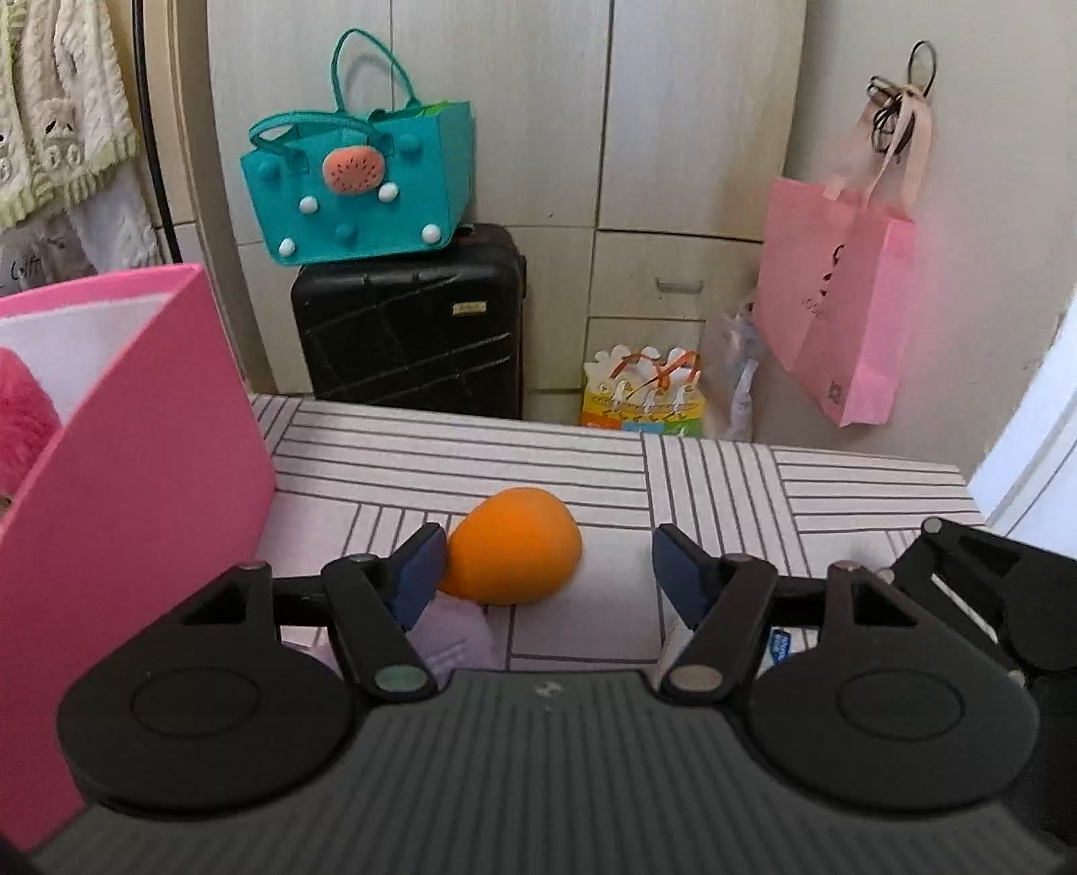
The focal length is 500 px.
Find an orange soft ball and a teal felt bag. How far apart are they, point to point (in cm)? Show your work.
Orange soft ball: at (517, 548), depth ≈ 15.7 cm
Teal felt bag: at (345, 186), depth ≈ 57.5 cm
Gap across the image ≈ 42.7 cm
Depth gap = 57.5 - 15.7 = 41.8 cm
Distance = sqrt(gap across the image^2 + depth gap^2) = sqrt(42.7^2 + 41.8^2) = 59.8 cm
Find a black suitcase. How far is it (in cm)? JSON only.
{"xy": [428, 329], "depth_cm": 71.7}
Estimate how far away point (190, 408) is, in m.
0.136
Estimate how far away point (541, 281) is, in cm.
92.5
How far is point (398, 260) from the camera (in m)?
0.685
